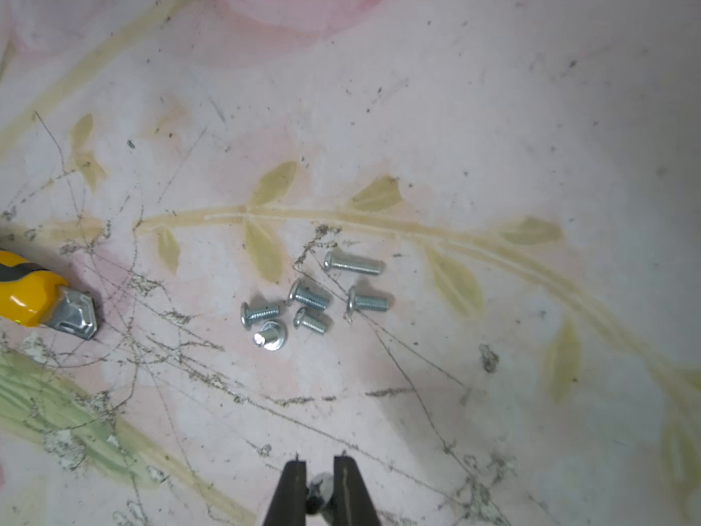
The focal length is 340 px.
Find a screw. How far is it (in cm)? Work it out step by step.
Location: (339, 261)
Edges: (324, 260), (381, 265)
Apparent size = sqrt((381 - 324)^2 + (265 - 260)^2) = 57 px
Actual size: about 2.3 cm
Distance = focal length * actual size / apparent size = 340 * 2.3 / 57 = 13.7 cm
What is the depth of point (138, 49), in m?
0.171
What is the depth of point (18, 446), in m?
0.185
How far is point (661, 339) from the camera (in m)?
0.111
